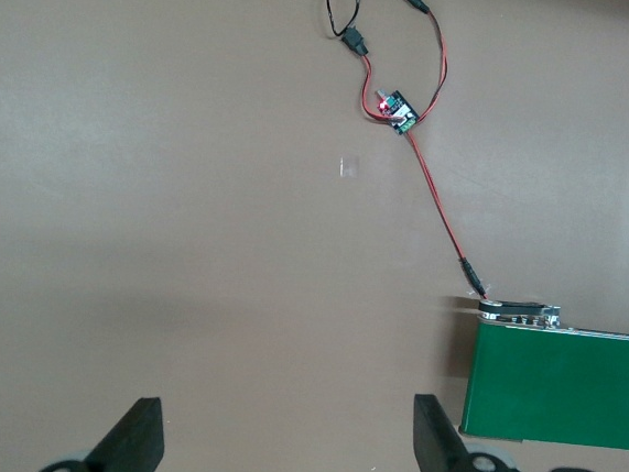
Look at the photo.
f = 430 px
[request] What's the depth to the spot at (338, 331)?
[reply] around 59.8 cm
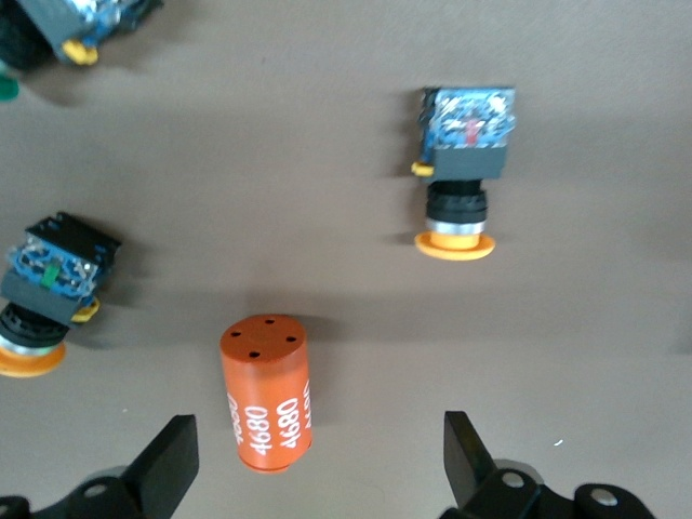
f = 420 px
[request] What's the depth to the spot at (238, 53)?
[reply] around 18.2 cm
